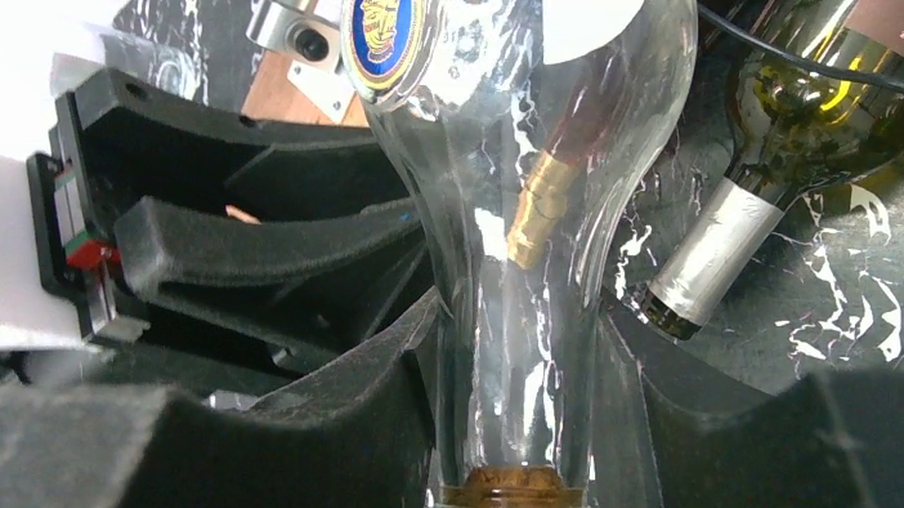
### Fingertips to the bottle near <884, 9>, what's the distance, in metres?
0.153 m

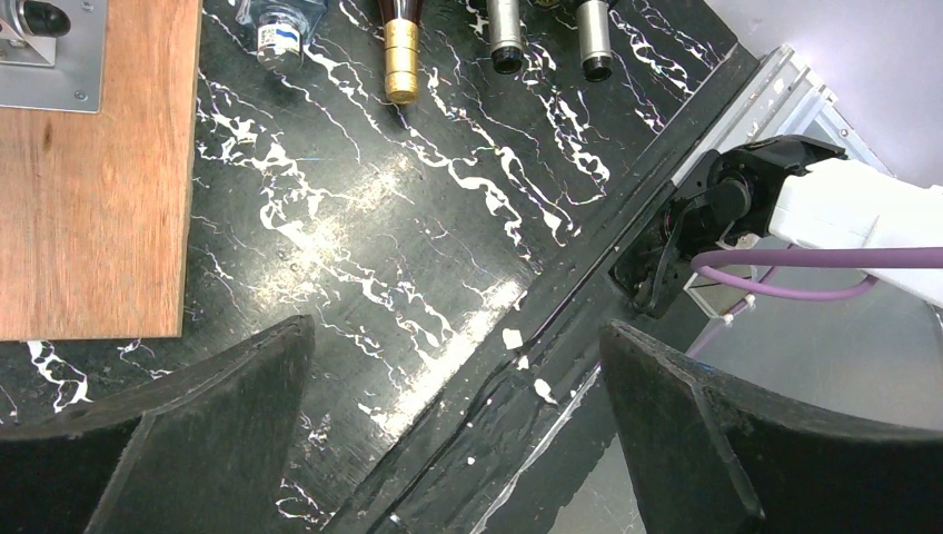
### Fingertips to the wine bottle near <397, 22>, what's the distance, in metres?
0.342 m

